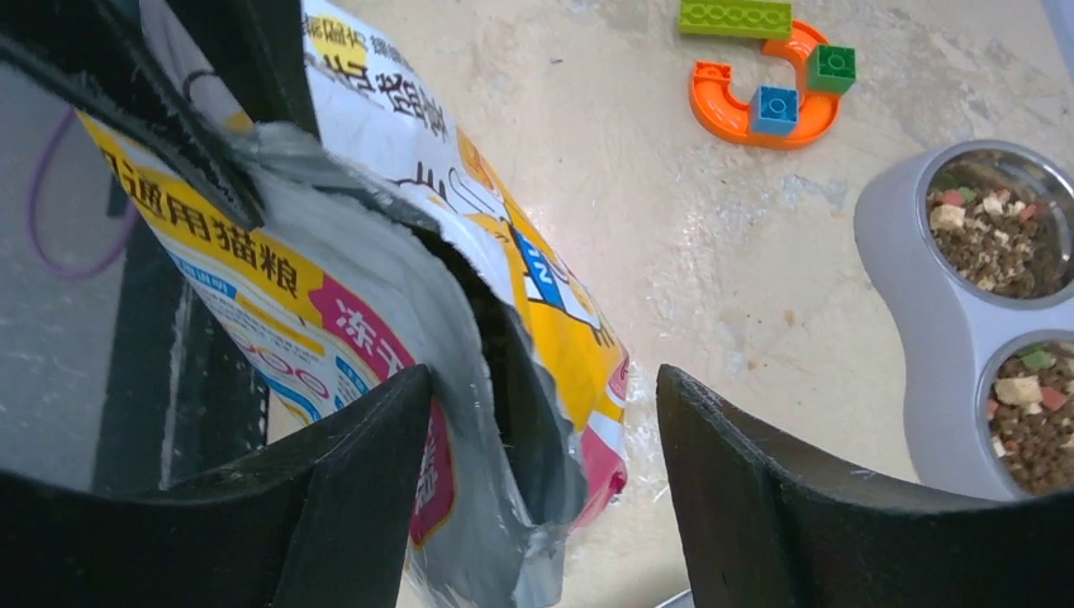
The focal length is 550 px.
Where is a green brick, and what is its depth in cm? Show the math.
Location: (833, 70)
Edges: (809, 66), (855, 72)
Size in pixels = √((855 - 809)² + (72 - 66)²) = 46 px
True size ≈ 3.9 cm
Distance = focal length · true size / size in pixels = 550 · 3.9 / 46 = 46.6 cm
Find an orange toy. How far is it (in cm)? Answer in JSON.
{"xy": [721, 113], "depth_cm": 45.8}
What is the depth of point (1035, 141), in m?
0.48
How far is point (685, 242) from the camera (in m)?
0.44
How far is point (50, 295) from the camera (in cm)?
40.2
